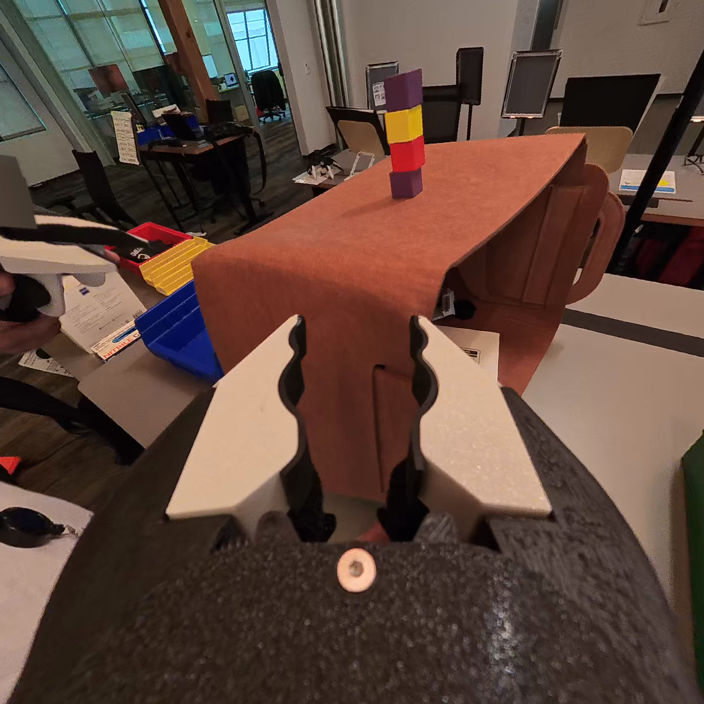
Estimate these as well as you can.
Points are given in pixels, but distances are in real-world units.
Find the distance between pixel 252,526 and pixel 90,468. Roughly is fine.
It's about 225 centimeters.
Which of these two is further from the camera: pixel 262,346, pixel 90,468?
That's pixel 90,468.
Of pixel 514,355 and pixel 359,400, which one is farther from the camera?
Probably pixel 514,355.
camera to pixel 565,56 distance pls
Roughly is fine.
Close to 487 centimeters.
For pixel 252,526 and pixel 642,312, which is farther from the camera?
Pixel 642,312 is farther.
Straight-line distance, pixel 642,312 to pixel 262,346? Roughly is fine.
It comes to 72 centimeters.
